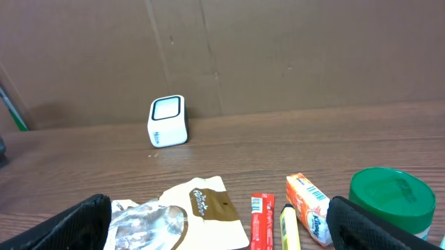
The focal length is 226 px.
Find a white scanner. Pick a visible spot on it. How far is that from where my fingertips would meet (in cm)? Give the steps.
Where the fingertips would meet: pixel (219, 206), depth ≈ 9.5 cm
White scanner: pixel (168, 121), depth ≈ 52.8 cm
Forward = object depth - fingertip depth = 52.8 - 9.5 = 43.3 cm
Right of the fingertips ≈ -12.1 cm
Down from the fingertips ≈ -4.0 cm
Total distance = √(forward² + right² + down²) = √(43.3² + (-12.1)² + (-4.0)²) = 45.1 cm
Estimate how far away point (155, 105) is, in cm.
58.0
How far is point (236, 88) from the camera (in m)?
0.611
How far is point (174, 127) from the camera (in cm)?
52.5
